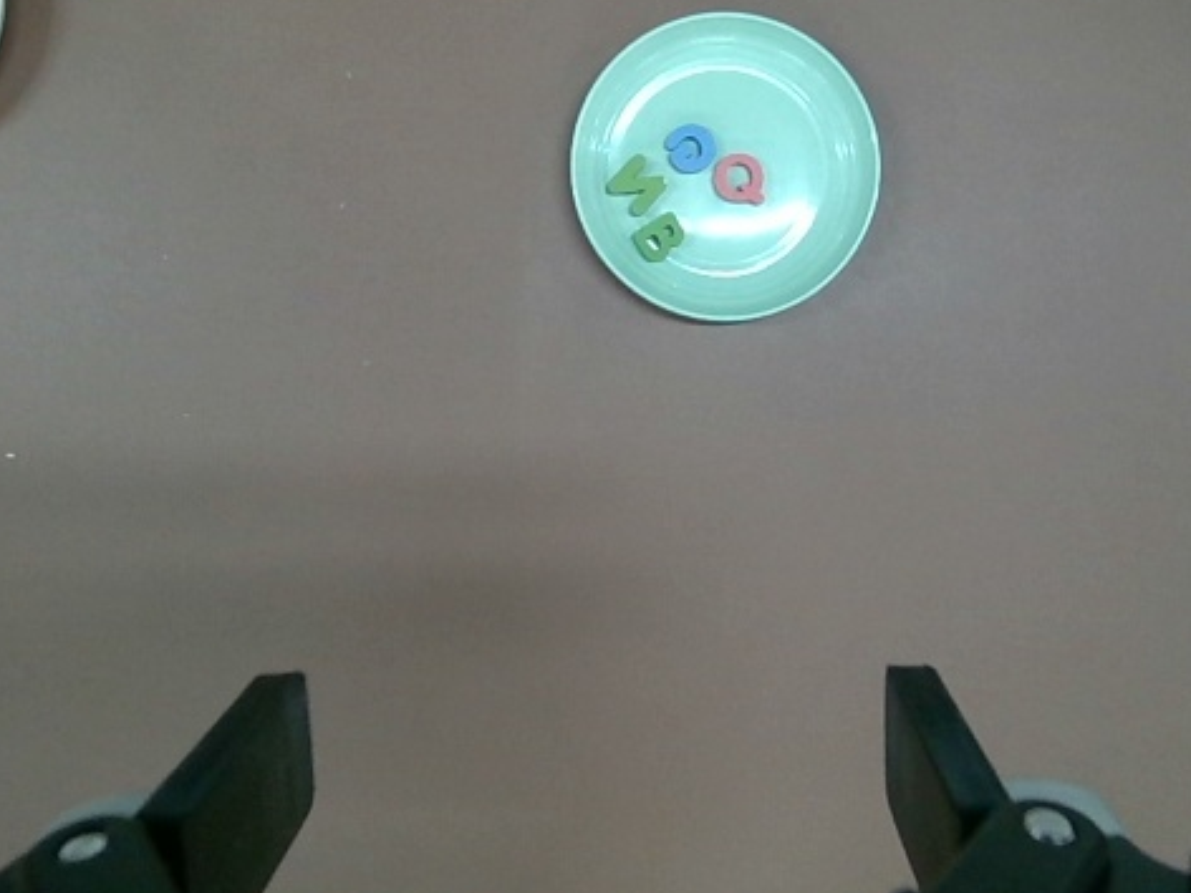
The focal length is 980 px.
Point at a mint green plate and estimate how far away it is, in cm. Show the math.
Pixel: (733, 92)
Endpoints: (615, 58), (835, 277)
Span in pixels = sqrt((835 - 615)**2 + (277 - 58)**2) = 310 px
True span ~ 19.8 cm
Distance from the camera = focal length * true span / span in pixels = 980 * 19.8 / 310 = 62.6 cm
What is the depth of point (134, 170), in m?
0.64
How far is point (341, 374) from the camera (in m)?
0.64
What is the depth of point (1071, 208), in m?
0.65
